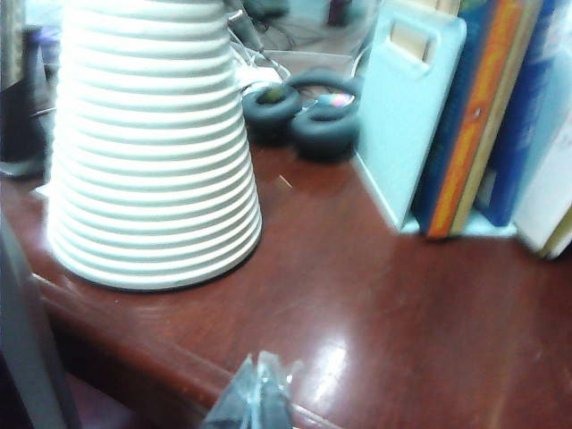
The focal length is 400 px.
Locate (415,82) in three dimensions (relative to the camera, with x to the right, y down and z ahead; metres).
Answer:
(0.109, -0.120, 0.366)

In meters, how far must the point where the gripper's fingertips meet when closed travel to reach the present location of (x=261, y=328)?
0.183

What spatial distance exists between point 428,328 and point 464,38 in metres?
0.215

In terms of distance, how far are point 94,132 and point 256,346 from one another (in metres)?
0.169

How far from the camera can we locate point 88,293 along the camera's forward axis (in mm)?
285

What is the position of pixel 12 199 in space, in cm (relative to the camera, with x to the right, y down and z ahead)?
(-25.5, -1.4, 37.0)

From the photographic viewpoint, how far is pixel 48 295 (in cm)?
27.8

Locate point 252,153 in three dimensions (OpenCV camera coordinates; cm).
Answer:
(-5.2, -7.8, 50.9)

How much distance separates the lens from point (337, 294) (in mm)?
308

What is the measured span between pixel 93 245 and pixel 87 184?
43 mm

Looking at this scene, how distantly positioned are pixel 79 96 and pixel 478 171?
31.1 cm

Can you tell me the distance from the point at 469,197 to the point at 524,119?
0.078m

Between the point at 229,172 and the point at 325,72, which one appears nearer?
the point at 229,172

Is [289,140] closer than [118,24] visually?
No

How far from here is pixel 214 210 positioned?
29.2 centimetres

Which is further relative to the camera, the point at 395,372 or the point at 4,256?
the point at 395,372

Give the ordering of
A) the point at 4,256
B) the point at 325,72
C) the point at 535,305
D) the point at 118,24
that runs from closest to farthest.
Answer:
1. the point at 4,256
2. the point at 118,24
3. the point at 535,305
4. the point at 325,72

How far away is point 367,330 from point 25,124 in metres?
0.367

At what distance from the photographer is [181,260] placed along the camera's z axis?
11.33 inches

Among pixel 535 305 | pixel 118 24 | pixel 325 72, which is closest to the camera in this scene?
pixel 118 24

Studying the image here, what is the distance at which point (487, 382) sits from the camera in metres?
0.254

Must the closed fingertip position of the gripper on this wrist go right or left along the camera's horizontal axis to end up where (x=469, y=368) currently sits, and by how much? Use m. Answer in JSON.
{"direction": "right", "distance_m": 0.122}

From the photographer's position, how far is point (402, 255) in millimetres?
357

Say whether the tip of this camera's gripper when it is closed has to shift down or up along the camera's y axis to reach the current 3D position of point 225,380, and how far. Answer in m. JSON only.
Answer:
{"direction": "down", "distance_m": 0.058}

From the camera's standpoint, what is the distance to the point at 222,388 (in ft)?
0.767

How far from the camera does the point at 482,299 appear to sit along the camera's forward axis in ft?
1.042

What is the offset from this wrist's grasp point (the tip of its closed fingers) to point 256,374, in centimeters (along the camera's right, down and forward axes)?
(-1.3, 5.6, 14.6)
